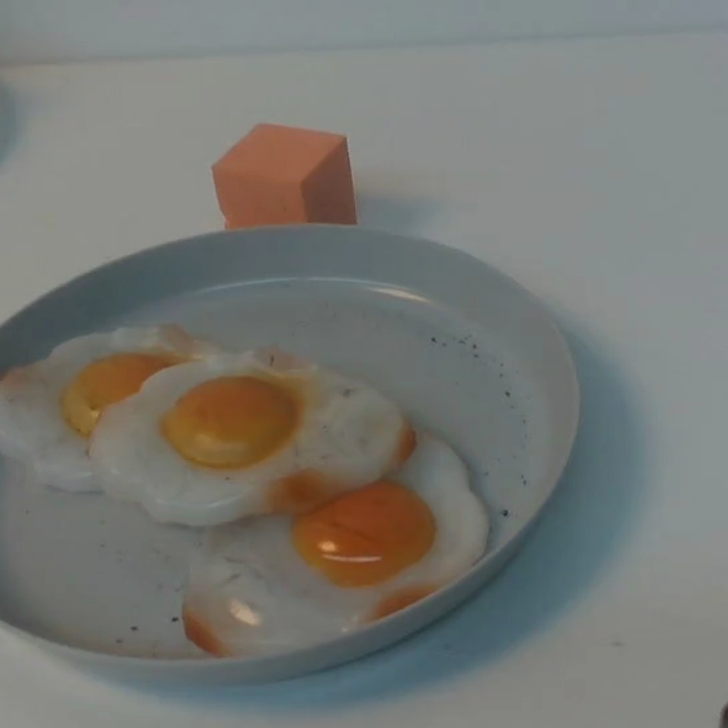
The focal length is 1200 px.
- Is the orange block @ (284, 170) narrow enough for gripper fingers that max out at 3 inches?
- yep
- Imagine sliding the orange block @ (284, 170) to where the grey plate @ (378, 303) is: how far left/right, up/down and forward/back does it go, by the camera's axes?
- 1.2 inches to the right / 1.8 inches down / 0.3 inches back
